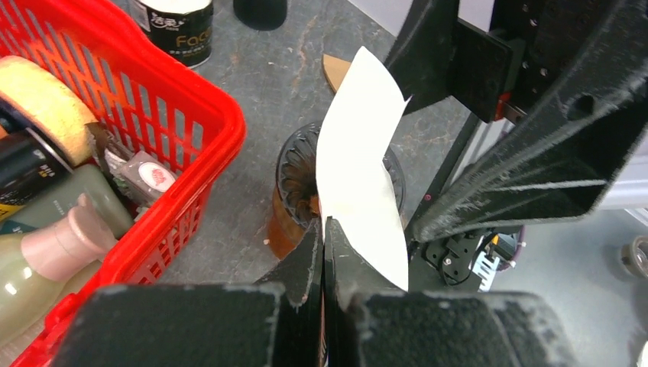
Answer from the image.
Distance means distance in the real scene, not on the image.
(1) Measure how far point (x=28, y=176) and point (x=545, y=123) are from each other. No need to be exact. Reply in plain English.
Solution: Point (x=545, y=123) lies at a distance from point (x=28, y=176) of about 37 centimetres.
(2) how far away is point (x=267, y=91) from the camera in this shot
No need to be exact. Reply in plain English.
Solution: Point (x=267, y=91) appears at a camera distance of 51 centimetres.
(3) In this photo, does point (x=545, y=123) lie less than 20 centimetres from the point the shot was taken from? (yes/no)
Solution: Yes
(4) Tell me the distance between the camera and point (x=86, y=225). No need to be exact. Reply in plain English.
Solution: Point (x=86, y=225) has a depth from the camera of 27 centimetres.
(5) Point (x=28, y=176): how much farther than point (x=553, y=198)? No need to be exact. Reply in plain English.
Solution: The distance from the camera to point (x=28, y=176) exceeds that to point (x=553, y=198) by 13 centimetres.
